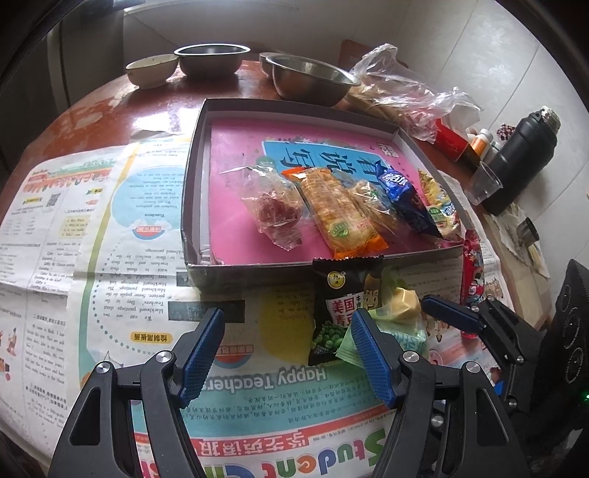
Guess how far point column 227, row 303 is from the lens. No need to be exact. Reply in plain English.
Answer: Point column 227, row 303 lies at roughly 15 cm from the camera.
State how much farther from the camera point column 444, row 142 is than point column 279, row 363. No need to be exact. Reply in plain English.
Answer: The depth offset of point column 444, row 142 relative to point column 279, row 363 is 26 cm.
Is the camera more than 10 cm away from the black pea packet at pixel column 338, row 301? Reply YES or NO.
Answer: YES.
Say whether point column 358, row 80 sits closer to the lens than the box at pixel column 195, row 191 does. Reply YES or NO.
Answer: NO.
